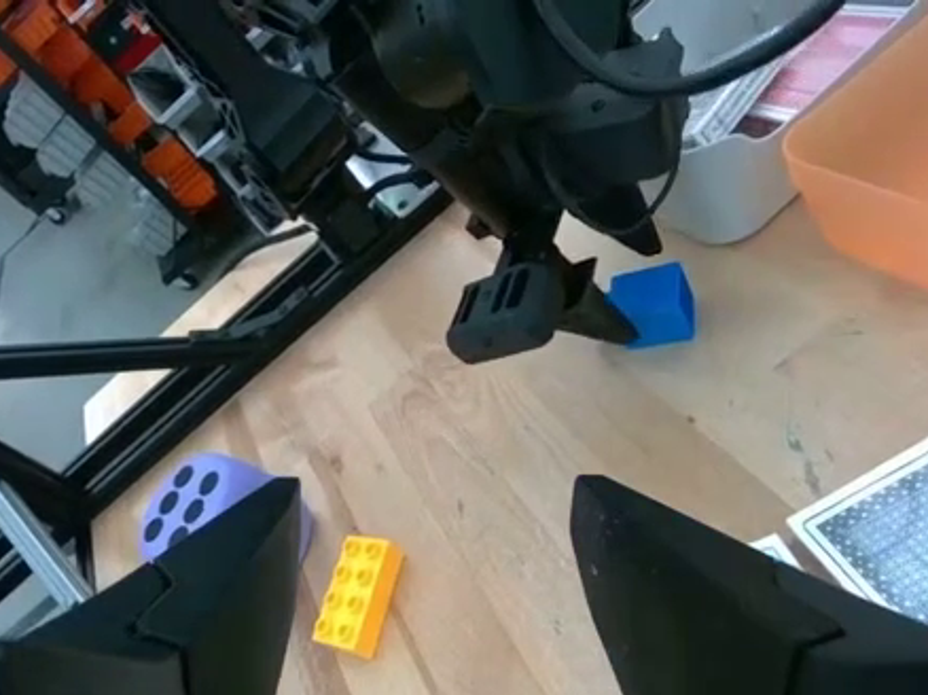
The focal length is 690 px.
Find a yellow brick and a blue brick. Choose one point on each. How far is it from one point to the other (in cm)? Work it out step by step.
Yellow brick: pixel (354, 607), depth ~ 38.3 cm
Blue brick: pixel (651, 293), depth ~ 37.3 cm
Offset in the image plane ~ 23.8 cm
Depth offset = 38.3 - 37.3 = 1.0 cm
Distance = sqrt(offset in the image plane**2 + depth offset**2) = sqrt(23.8**2 + 1.0**2) = 23.8 cm
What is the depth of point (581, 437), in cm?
38.4
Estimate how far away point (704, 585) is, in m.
0.07
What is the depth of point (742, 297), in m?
0.38
